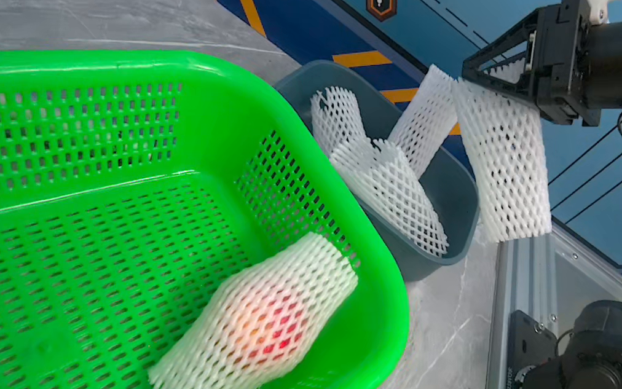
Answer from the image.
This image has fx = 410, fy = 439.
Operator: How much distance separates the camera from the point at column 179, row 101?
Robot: Around 35.4 centimetres.
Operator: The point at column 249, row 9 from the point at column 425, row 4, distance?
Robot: Around 25.9 centimetres.
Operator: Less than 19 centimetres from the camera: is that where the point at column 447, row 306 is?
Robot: No.
